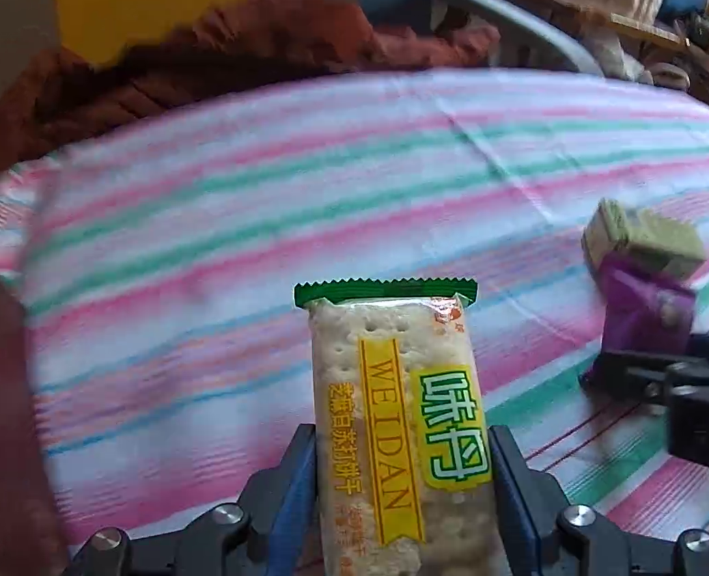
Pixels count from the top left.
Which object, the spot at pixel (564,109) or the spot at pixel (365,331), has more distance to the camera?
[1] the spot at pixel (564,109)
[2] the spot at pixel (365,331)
[1]

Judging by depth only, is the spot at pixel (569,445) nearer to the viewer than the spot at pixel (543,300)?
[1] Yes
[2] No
[1]

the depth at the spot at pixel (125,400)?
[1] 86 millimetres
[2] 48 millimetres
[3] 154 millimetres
[3]

